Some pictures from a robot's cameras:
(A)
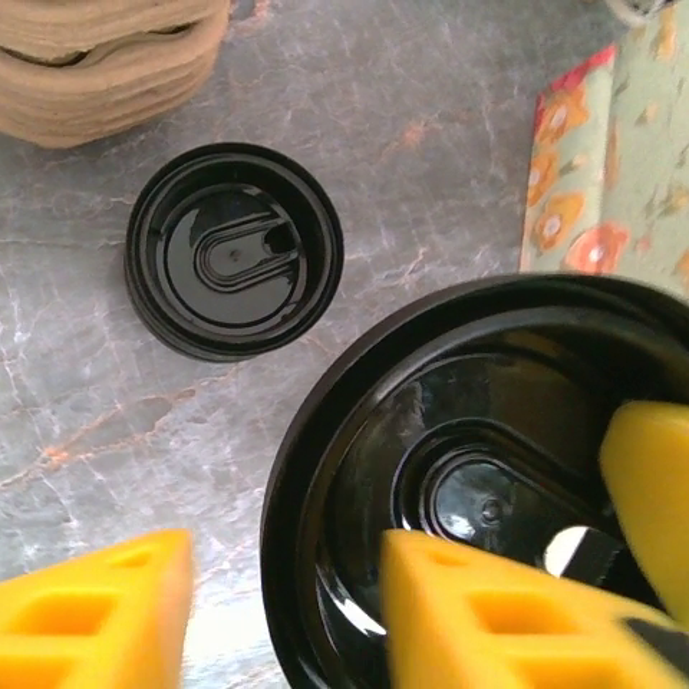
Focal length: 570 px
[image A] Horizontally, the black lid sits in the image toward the left.
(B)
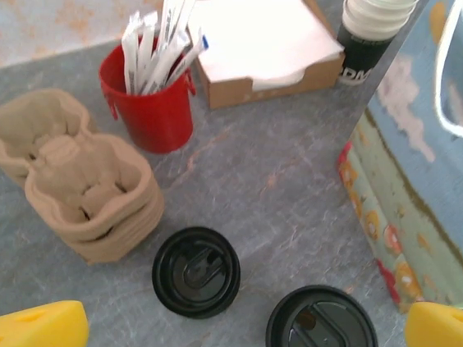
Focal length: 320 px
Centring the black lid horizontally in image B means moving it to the left.
